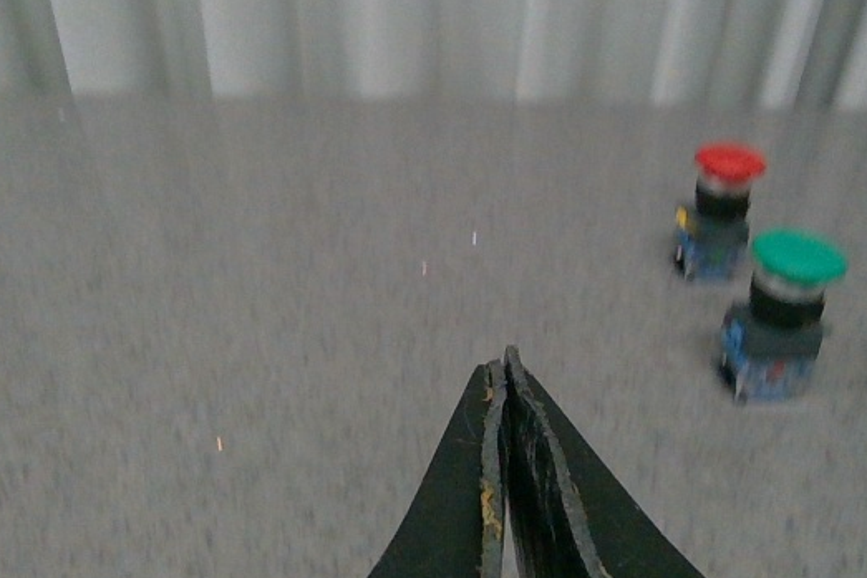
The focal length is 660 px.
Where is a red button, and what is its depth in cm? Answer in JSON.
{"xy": [733, 163], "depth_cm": 36.4}
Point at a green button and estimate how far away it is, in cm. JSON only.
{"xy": [799, 257], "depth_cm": 28.0}
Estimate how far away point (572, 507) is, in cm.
6.9
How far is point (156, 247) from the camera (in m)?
0.428
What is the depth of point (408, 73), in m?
0.689
